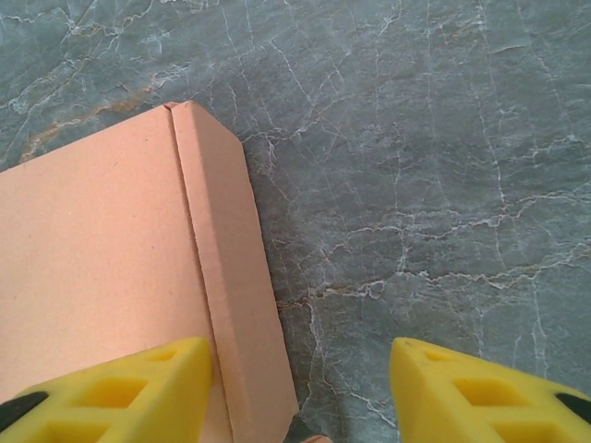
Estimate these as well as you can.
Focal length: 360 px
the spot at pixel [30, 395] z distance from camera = 63 millimeters
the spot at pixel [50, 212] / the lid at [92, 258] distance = 23 millimeters
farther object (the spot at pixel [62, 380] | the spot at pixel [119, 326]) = the spot at pixel [119, 326]
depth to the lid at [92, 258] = 106 millimeters
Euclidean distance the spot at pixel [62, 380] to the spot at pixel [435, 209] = 110 millimeters
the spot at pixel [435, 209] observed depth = 120 millimeters
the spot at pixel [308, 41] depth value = 139 millimeters
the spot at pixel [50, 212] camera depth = 112 millimeters
